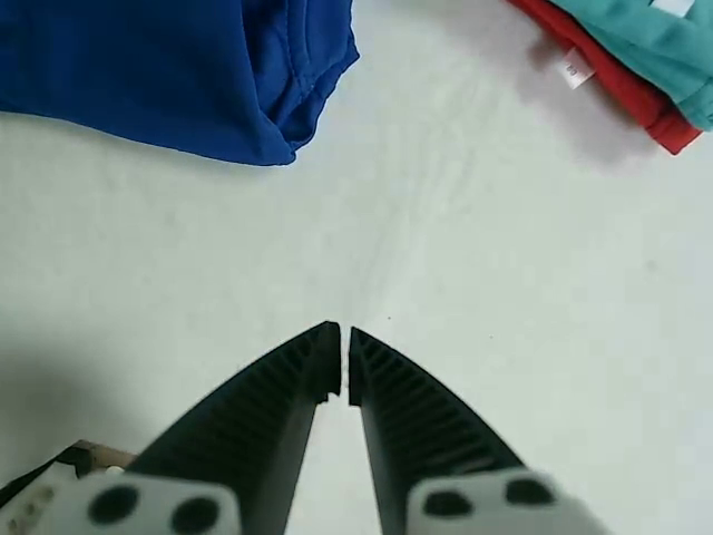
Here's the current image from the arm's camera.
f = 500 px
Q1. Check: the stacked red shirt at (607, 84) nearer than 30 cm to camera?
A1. Yes

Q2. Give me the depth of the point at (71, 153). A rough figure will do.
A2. Approximately 21 cm.

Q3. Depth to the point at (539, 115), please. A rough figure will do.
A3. It's 24 cm away.

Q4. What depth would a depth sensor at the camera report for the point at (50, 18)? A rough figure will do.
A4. The point at (50, 18) sits about 20 cm away.

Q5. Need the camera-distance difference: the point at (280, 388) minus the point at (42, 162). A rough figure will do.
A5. About -11 cm.

